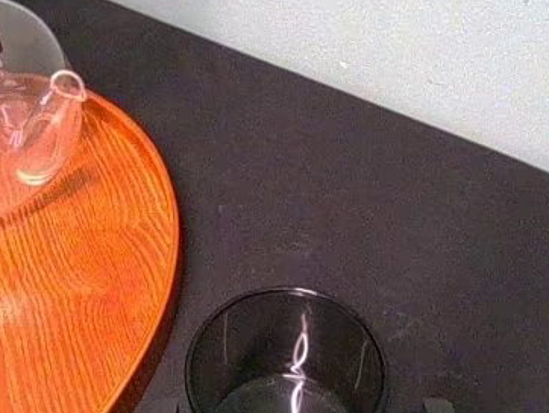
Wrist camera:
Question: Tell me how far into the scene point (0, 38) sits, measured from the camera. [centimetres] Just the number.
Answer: 27.8

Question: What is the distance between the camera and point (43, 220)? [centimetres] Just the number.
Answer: 31.3

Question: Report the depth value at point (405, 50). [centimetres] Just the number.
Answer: 37.3

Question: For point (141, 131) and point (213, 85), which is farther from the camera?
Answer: point (213, 85)

